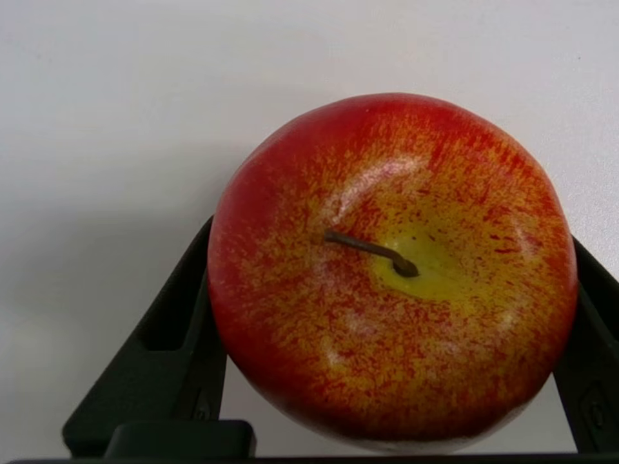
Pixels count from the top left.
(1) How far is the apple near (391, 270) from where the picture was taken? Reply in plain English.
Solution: The camera is 0.072 metres from the apple near (391, 270).
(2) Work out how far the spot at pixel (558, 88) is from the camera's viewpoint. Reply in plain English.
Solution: 0.141 metres.
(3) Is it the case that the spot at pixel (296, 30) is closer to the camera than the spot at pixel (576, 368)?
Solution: no
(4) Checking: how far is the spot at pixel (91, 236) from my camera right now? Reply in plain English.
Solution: 0.155 metres from the camera.
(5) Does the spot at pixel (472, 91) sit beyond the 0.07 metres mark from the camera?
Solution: yes
